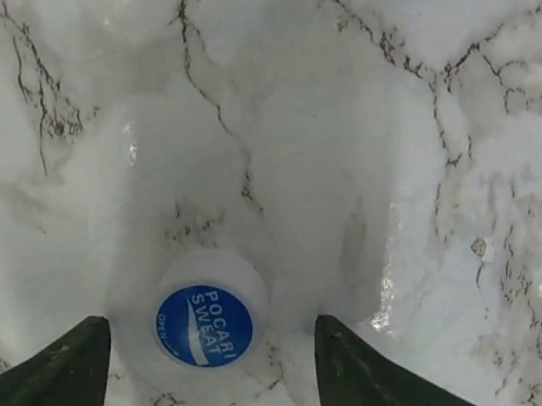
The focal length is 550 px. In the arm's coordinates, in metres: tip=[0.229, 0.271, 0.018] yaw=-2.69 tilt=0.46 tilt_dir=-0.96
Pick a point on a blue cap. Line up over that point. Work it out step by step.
Blue cap: at (203, 323)
Going straight down, the gripper lands at: (210, 329)
Error right in the image ≈ -0.001 m
Error up in the image ≈ 0.008 m
Image right, in the arm's axes = (cos(yaw), sin(yaw)) = (cos(-2.69), sin(-2.69)) = (-0.900, -0.436)
Image up, in the arm's axes = (-sin(yaw), cos(yaw)) = (0.436, -0.900)
Move = error right × image right + error up × image up = -0.001 × (-0.900, -0.436) + 0.008 × (0.436, -0.900) = (0.004, -0.007) m
New position = tip + move = (0.229, 0.271) + (0.004, -0.007) = (0.233, 0.264) m
Distance to move = √(0.004² + (-0.007)²) = 0.008 m
Lined up before the move (within 0.02 m)? 0.008 < 0.02, so yes
